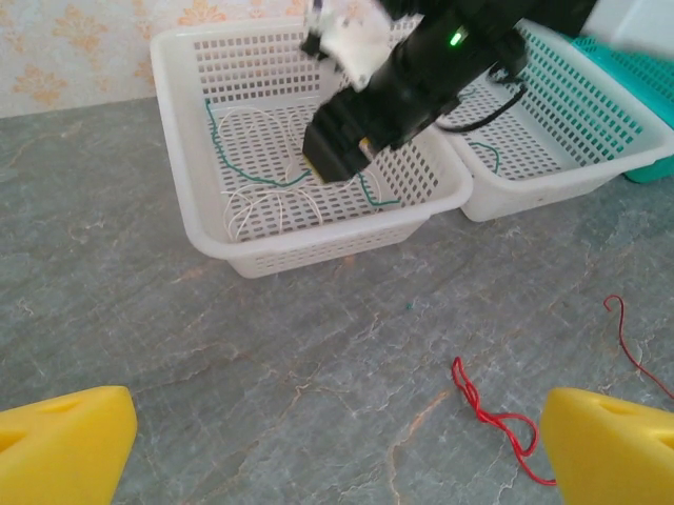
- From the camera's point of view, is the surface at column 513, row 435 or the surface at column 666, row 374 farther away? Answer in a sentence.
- It would be the surface at column 666, row 374.
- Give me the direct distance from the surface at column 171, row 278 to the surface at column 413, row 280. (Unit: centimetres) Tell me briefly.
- 25.2 cm
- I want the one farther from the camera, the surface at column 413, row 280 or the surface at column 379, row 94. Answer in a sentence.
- The surface at column 413, row 280 is farther.
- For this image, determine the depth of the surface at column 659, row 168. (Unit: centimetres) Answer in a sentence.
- I'd say 53.3 cm.
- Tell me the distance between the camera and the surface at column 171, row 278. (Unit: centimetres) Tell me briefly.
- About 42.0 cm from the camera.
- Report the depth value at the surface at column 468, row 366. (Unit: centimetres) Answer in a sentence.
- That's 39.4 cm.
